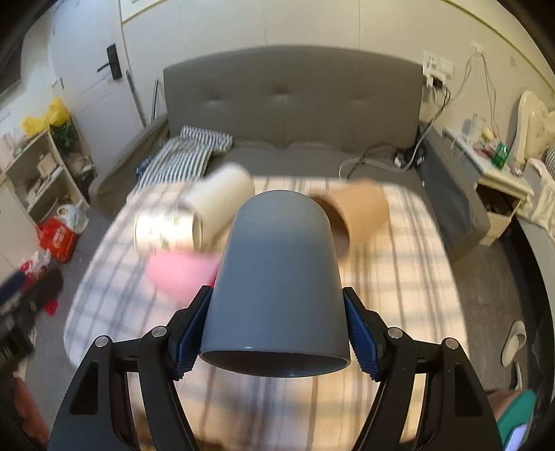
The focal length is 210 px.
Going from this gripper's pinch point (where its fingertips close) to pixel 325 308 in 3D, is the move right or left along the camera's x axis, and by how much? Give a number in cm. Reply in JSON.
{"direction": "right", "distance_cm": 1.9}

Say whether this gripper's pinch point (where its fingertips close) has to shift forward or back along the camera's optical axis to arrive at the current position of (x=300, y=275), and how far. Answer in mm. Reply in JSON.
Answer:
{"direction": "back", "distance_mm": 40}

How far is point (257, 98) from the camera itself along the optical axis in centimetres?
74.8

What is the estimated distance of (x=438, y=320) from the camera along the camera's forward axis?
0.628 feet

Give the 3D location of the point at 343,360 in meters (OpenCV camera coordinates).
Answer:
(0.031, 0.060, 0.085)

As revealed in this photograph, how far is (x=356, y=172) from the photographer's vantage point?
713 millimetres

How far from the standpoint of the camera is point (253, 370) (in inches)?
4.10

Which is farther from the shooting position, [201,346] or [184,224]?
[184,224]

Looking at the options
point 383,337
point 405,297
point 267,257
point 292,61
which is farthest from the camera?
point 292,61

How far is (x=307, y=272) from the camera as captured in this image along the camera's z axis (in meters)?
0.091

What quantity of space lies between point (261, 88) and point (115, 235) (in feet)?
2.461

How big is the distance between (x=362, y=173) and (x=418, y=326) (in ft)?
2.047

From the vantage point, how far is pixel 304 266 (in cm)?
9.3

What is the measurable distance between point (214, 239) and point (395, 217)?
0.919 ft

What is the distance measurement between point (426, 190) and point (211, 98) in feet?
3.157

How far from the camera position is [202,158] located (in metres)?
0.740

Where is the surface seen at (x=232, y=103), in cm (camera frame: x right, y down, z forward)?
(-19.2, -55.2, 77.4)

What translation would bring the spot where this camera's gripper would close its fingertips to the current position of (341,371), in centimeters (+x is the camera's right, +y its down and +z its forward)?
(6.3, 10.2, 4.6)

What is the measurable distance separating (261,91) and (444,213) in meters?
0.816

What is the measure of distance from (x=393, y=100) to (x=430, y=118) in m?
0.270

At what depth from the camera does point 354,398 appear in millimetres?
154

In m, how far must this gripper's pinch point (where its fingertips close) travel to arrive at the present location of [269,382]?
0.118

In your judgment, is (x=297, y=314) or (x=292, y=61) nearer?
(x=297, y=314)

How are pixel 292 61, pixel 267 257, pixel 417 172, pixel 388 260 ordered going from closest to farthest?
pixel 267 257, pixel 388 260, pixel 292 61, pixel 417 172

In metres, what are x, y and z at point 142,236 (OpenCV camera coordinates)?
(-0.170, 0.004, 0.230)

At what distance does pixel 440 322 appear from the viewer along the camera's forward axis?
7.46 inches

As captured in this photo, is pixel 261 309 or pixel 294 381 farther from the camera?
pixel 294 381
